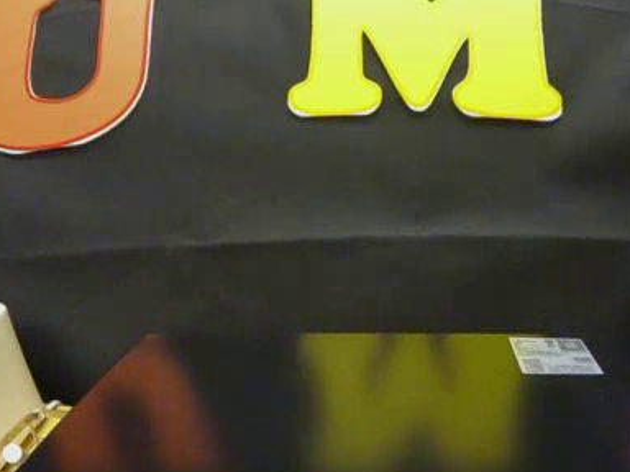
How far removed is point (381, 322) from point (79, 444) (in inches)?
16.81

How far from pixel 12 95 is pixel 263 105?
13.00 inches

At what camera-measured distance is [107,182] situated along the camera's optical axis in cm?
57.8

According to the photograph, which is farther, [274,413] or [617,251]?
[617,251]

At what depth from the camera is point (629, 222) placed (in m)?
0.539

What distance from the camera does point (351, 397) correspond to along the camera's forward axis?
8.32 inches

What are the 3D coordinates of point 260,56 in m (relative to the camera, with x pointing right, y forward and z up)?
(-0.066, 0.568, 0.236)

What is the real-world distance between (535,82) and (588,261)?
245 millimetres

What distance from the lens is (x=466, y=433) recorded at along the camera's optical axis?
7.00 inches

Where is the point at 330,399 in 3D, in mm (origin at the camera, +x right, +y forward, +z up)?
(6, 211, -78)

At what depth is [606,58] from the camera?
536mm

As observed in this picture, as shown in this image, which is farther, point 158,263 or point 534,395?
point 158,263

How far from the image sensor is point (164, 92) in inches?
22.53

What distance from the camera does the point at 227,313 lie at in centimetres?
58.4

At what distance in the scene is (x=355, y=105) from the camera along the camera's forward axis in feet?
1.856

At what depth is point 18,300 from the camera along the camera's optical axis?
0.589m

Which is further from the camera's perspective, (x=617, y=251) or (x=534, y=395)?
(x=617, y=251)

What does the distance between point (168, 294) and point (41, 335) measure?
7.44 inches

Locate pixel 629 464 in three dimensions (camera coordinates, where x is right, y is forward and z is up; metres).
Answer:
(0.113, 0.146, -0.089)

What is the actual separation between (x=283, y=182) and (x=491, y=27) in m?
0.321

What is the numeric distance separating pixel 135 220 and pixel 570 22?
576 millimetres
